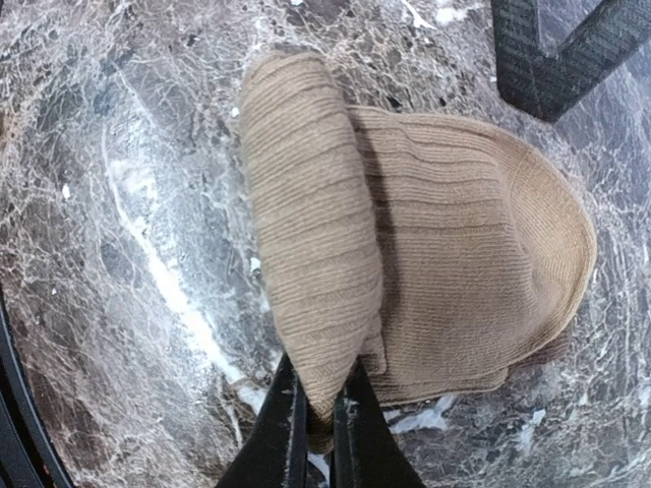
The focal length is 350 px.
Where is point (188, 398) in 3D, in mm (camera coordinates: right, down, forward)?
(-39, 47, 95)

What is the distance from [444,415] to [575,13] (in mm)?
194

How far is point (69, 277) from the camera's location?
0.095 meters

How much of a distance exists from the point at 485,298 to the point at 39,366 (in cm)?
15.0

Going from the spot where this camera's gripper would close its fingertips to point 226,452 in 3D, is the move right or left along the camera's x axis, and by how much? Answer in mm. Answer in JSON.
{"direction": "left", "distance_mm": 29}

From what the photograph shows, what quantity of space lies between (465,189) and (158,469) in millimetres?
131

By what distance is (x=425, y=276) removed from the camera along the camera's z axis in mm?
90

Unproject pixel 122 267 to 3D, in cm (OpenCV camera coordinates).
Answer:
(-5.9, 0.7, 9.6)

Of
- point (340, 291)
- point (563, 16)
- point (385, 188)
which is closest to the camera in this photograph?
point (340, 291)

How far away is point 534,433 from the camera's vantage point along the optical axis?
0.327 ft

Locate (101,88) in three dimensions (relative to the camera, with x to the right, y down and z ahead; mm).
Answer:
(-76, -56, 100)

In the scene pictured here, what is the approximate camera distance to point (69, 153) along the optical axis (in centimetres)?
9.8

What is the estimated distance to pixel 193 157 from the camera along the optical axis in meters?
0.100

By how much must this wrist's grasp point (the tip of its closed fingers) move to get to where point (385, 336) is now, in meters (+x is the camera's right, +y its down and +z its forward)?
(0.018, -0.005, 0.010)

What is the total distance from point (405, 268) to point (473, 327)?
2.8cm

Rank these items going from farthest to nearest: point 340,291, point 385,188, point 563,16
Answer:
point 563,16
point 385,188
point 340,291

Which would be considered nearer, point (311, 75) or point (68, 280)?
point (311, 75)

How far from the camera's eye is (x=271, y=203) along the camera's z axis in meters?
0.073

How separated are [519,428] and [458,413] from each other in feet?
0.096

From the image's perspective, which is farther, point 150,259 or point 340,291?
point 150,259

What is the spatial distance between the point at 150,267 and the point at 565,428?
0.533 ft

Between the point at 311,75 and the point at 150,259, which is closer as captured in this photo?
the point at 311,75

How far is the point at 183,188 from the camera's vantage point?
0.325 ft

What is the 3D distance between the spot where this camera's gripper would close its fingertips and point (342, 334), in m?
0.017

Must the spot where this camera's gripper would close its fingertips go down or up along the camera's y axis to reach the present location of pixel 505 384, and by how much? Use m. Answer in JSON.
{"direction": "down", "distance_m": 0.018}

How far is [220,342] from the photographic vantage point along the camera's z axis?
0.097 m

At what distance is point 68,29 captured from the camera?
100 mm
